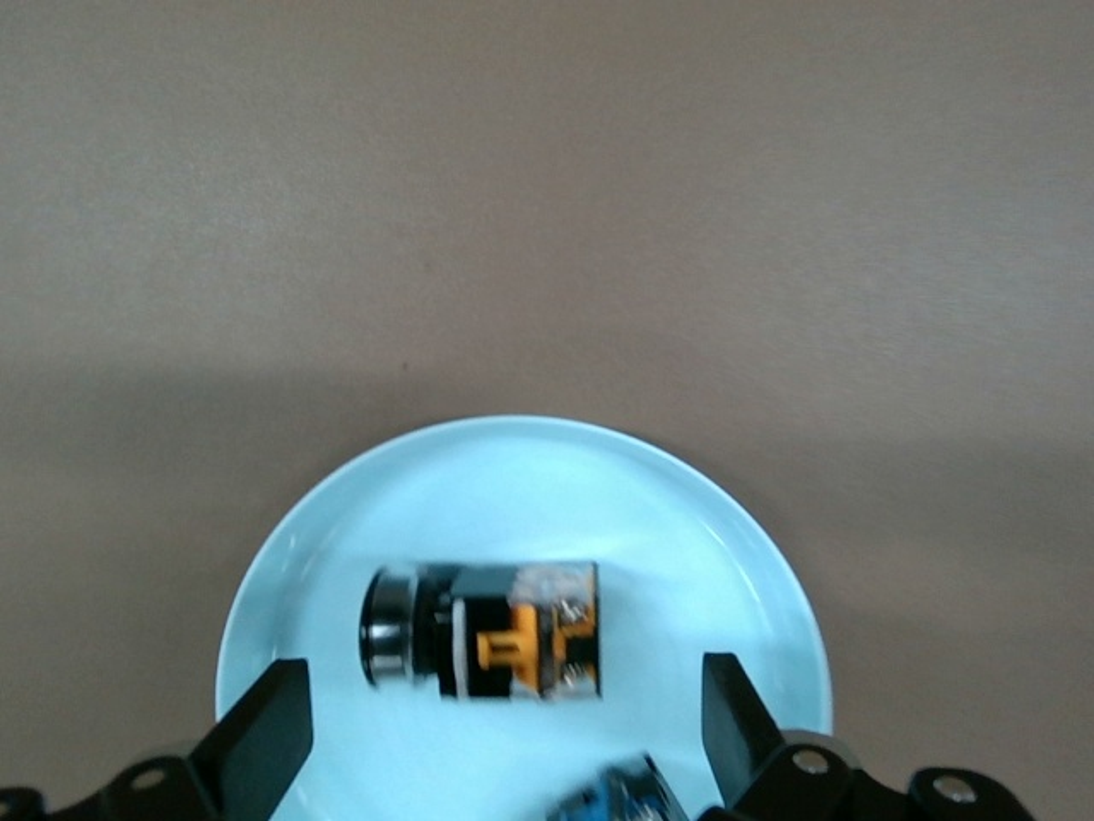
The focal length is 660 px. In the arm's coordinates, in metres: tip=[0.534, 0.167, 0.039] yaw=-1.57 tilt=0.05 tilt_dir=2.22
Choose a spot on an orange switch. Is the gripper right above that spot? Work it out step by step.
Orange switch: at (484, 630)
Going straight down, the gripper lands at: (516, 640)
Error right in the picture ≈ -0.009 m
Error up in the picture ≈ 0.003 m
Picture right, in the arm's axes = (cos(yaw), sin(yaw)) = (cos(-1.57), sin(-1.57)) = (0.001, -1.000)
Picture up, in the arm's axes = (-sin(yaw), cos(yaw)) = (1.000, 0.001)
Move = error right × picture right + error up × picture up = -0.009 × (0.001, -1.000) + 0.003 × (1.000, 0.001) = (0.003, 0.009) m
Goal = tip + move = (0.534, 0.167) + (0.003, 0.009) = (0.537, 0.176) m
Distance to move = √(0.003² + 0.009²) = 0.009 m
Lined up (within 0.02 m)? 0.009 < 0.02, so yes
